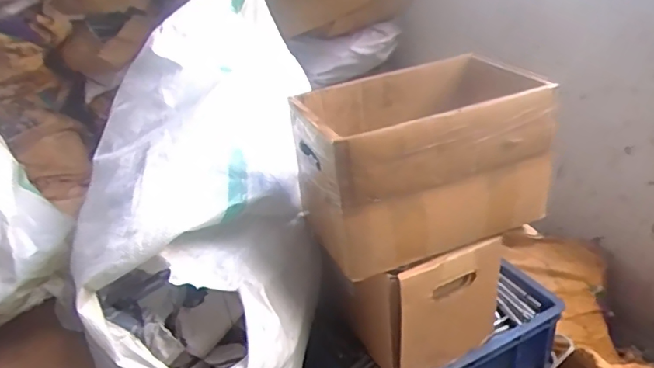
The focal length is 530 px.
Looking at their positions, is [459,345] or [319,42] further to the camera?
[319,42]

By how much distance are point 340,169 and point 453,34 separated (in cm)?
88.5

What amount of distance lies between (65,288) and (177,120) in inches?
14.37

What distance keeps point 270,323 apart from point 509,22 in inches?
35.72

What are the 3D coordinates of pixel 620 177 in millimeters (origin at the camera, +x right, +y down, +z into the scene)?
(599, -13, 1086)

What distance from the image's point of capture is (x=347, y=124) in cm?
79.1

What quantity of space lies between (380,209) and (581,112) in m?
0.731

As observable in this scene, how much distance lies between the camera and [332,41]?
1381 millimetres

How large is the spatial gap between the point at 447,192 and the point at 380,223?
0.095 metres

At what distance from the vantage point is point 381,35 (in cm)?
139.2

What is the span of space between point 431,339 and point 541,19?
75.4 cm

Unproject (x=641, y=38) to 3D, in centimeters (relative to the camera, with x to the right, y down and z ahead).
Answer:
(54.9, -25.4, 92.8)

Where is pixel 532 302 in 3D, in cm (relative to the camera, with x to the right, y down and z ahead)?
(35.3, 20.3, 91.3)

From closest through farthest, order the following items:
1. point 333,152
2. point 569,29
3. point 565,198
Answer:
point 333,152 → point 569,29 → point 565,198

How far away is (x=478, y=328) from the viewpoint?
32.36 inches

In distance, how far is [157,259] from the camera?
0.651 meters

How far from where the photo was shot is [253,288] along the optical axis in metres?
0.687

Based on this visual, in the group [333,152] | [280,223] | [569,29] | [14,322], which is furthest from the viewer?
[569,29]

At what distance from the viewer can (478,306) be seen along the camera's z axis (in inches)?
31.13

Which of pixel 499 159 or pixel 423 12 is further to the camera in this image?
pixel 423 12

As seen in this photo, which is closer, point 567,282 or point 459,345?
point 459,345

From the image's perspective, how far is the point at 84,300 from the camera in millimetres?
655

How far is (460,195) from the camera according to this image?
0.670 meters
